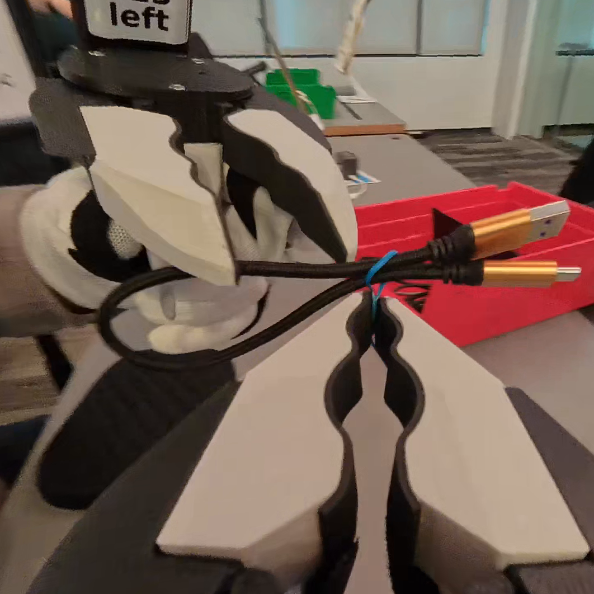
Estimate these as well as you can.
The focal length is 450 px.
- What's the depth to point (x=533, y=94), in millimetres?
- Roughly 4706 mm from the viewpoint.
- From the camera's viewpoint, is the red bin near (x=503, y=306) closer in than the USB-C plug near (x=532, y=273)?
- no
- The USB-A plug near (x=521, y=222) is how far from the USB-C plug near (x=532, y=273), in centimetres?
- Around 1.6 cm, point to point.
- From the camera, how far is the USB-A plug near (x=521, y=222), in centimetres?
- Estimated at 11.9 cm.
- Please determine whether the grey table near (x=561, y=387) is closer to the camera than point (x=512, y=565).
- no
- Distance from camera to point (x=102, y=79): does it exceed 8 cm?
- yes
